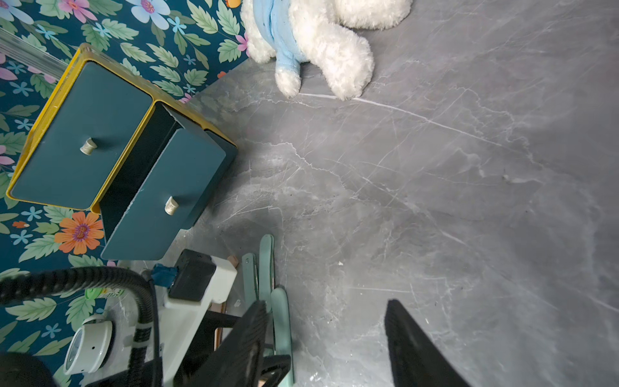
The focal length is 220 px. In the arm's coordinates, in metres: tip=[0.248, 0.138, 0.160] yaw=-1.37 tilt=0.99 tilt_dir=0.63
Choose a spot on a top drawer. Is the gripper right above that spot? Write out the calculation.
Top drawer: pixel (104, 108)
Where the gripper would land: (403, 300)
Error right in the image ≈ -0.293 m
Error up in the image ≈ 0.204 m
Image right, in the arm's axes = (cos(yaw), sin(yaw)) = (cos(-1.37), sin(-1.37)) = (0.199, -0.980)
Image up, in the arm's axes = (-sin(yaw), cos(yaw)) = (0.980, 0.199)
Move = error right × image right + error up × image up = -0.293 × (0.199, -0.980) + 0.204 × (0.980, 0.199) = (0.142, 0.328) m
New position = tip + move = (0.248, 0.138) + (0.142, 0.328) = (0.390, 0.466) m
Length of the move = √(0.142² + 0.328²) = 0.357 m
Lined up (within 0.02 m)? 0.357 ≥ 0.02, so no
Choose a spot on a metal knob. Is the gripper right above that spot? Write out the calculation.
Metal knob: pixel (89, 145)
Where the gripper would land: (403, 300)
Error right in the image ≈ -0.313 m
Error up in the image ≈ 0.160 m
Image right, in the arm's axes = (cos(yaw), sin(yaw)) = (cos(-1.37), sin(-1.37)) = (0.199, -0.980)
Image up, in the arm's axes = (-sin(yaw), cos(yaw)) = (0.980, 0.199)
Move = error right × image right + error up × image up = -0.313 × (0.199, -0.980) + 0.160 × (0.980, 0.199) = (0.095, 0.339) m
New position = tip + move = (0.248, 0.138) + (0.095, 0.339) = (0.343, 0.477) m
Length of the move = √(0.095² + 0.339²) = 0.352 m
Lined up (within 0.02 m)? 0.352 ≥ 0.02, so no
